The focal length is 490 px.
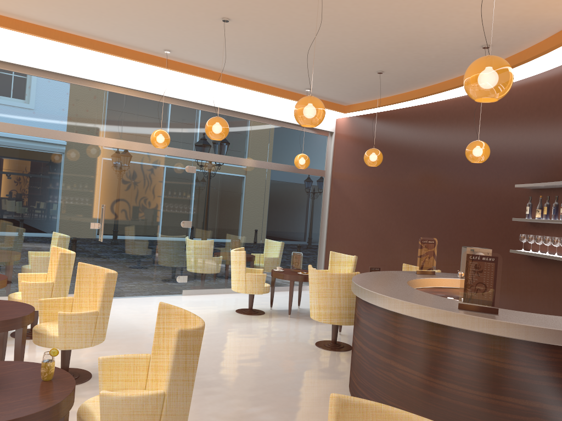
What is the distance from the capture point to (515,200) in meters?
6.81

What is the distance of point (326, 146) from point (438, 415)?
25.9 ft

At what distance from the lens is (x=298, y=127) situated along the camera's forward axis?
10221 millimetres

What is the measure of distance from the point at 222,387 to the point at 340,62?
5033mm

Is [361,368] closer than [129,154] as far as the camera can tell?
Yes

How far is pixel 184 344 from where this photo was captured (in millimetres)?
2625

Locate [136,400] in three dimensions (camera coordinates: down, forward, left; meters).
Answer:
(0.99, 2.52, 0.75)

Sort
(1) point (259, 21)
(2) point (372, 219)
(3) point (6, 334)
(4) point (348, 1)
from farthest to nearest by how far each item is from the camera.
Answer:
(2) point (372, 219), (1) point (259, 21), (4) point (348, 1), (3) point (6, 334)

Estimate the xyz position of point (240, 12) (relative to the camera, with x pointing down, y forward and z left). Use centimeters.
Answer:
(-236, 579, 48)

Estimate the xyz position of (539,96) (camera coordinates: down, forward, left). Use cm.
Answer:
(-152, 651, -345)

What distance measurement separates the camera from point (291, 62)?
298 inches

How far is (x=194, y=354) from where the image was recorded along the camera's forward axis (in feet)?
9.00

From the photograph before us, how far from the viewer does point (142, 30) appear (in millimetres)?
6689

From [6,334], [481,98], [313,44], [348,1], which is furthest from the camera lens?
[313,44]

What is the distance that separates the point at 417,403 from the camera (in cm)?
347

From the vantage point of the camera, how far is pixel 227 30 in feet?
21.0

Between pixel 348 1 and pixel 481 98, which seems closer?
pixel 481 98

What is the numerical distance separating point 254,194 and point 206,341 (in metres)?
4.14

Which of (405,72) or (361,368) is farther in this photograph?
(405,72)

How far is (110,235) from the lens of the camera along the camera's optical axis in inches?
316

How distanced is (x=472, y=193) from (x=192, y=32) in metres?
4.84

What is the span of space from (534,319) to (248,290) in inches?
193

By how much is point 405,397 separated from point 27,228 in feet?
20.1
